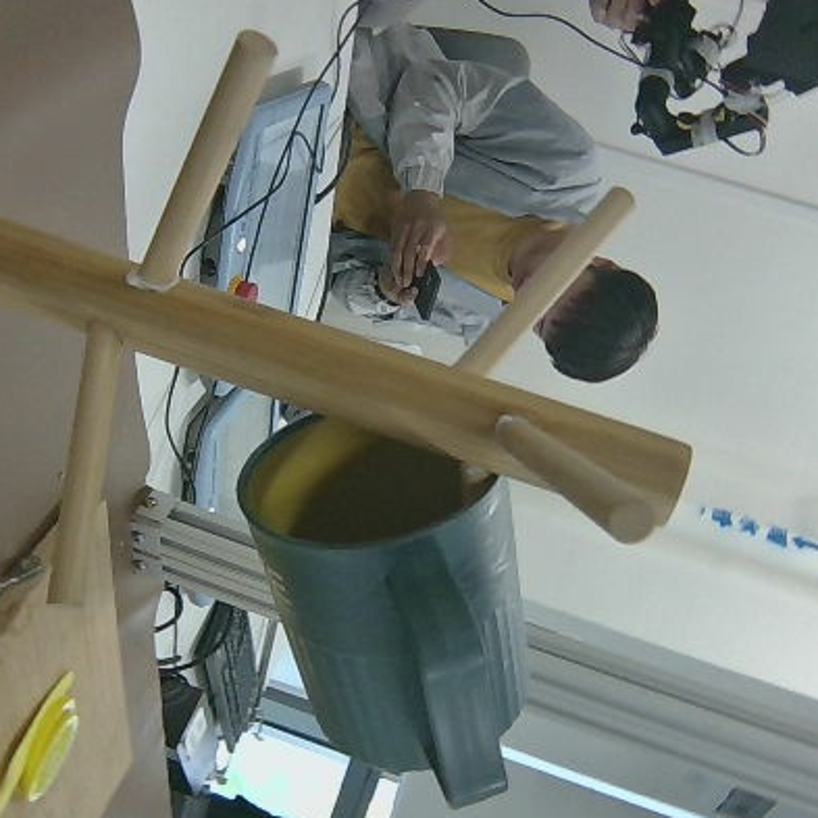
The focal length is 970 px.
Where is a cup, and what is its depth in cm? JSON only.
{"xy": [392, 606], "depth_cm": 26.7}
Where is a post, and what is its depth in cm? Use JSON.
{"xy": [213, 327], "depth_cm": 26.7}
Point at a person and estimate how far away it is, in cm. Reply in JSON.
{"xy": [483, 171], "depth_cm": 173.0}
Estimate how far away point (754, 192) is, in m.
2.408
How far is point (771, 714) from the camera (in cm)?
61.9
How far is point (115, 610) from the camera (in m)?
0.701
